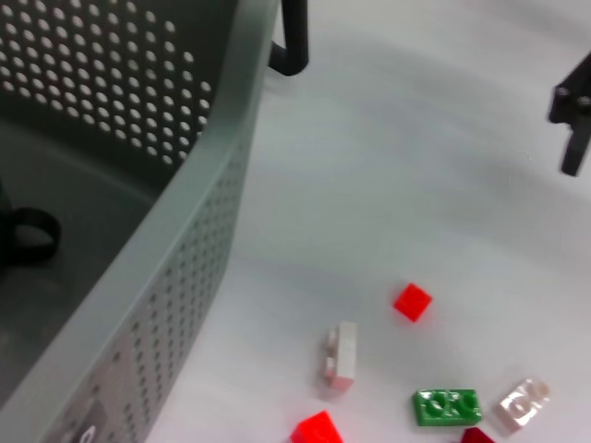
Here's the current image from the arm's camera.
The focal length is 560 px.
Operator: Please tell me the depth of point (479, 170) as seen from the camera. [centimeters] Round it.
Robot: 41
Operator: How far does the camera sit from point (540, 144) in centimeters? Round it.
Robot: 44
Operator: Is point (155, 57) more remote from the camera than point (494, 329)? Return a boolean.
Robot: false
